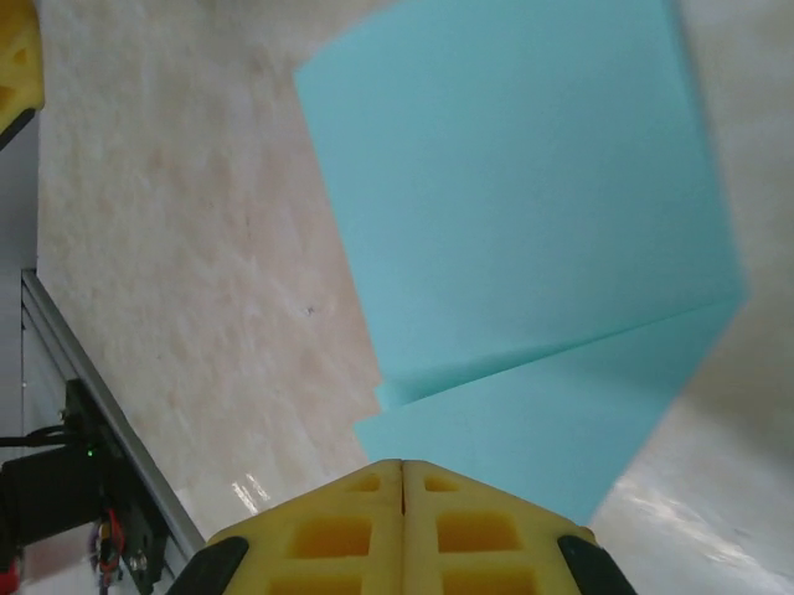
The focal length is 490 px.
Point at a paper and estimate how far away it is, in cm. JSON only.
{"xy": [522, 212], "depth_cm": 13.3}
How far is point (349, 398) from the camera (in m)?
0.19
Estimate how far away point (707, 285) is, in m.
0.10
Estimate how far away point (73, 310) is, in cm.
43.9
